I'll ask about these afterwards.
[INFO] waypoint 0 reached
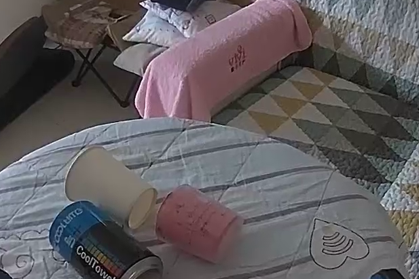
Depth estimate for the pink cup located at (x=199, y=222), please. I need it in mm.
Roughly 394 mm.
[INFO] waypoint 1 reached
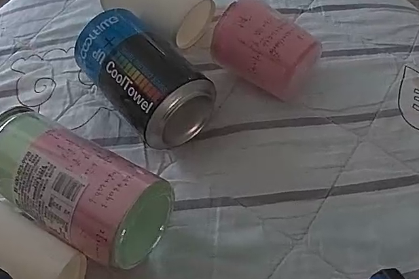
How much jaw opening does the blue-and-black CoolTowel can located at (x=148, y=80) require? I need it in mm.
Around 60 mm, I'd say.
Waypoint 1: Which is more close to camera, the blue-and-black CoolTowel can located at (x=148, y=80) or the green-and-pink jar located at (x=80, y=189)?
the green-and-pink jar
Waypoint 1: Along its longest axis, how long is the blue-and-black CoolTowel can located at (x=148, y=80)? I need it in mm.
Around 124 mm long.
